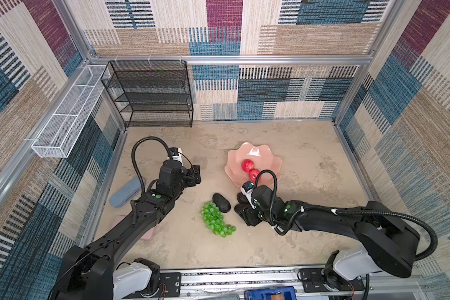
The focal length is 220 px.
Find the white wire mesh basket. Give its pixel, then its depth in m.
(56, 137), 0.718 m
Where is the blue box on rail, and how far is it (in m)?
(283, 298), 0.673 m
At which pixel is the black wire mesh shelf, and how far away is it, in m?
(148, 93), 1.123 m
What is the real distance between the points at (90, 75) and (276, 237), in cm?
100.5
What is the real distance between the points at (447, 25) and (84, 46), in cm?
123.3
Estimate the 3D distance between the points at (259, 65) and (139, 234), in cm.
83.8
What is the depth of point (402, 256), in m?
0.437
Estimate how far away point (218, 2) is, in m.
0.803
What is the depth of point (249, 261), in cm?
79.7
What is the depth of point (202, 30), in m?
0.883
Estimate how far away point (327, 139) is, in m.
1.162
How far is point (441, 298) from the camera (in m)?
0.701
